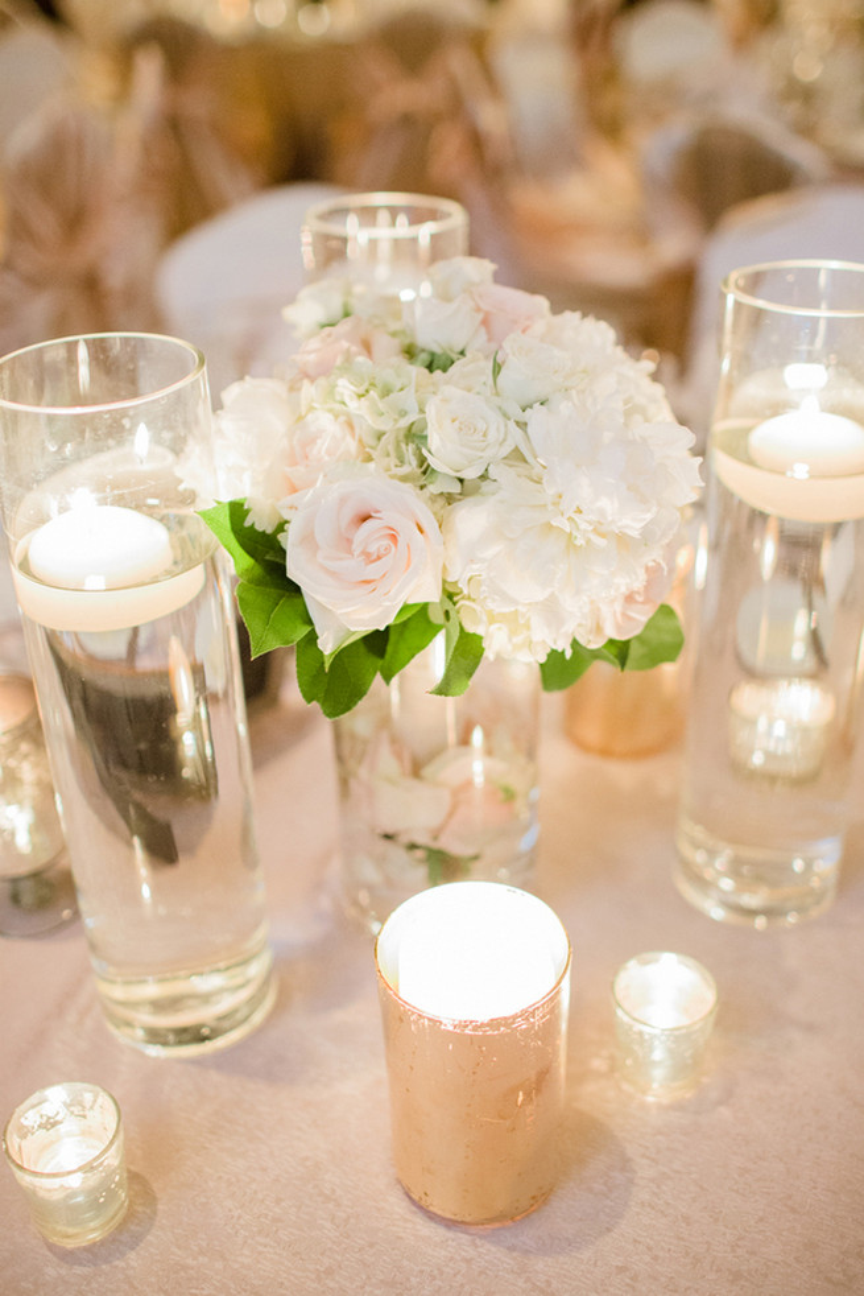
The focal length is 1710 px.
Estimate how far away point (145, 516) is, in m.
0.798
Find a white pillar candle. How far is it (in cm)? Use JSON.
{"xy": [478, 954], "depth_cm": 81.3}
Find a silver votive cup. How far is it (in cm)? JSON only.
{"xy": [662, 1022], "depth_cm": 85.9}
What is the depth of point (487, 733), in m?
0.901
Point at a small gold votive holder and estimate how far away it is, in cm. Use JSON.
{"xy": [476, 1048], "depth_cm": 72.3}
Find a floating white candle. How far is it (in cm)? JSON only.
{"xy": [102, 570], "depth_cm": 77.8}
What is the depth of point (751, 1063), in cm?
85.2
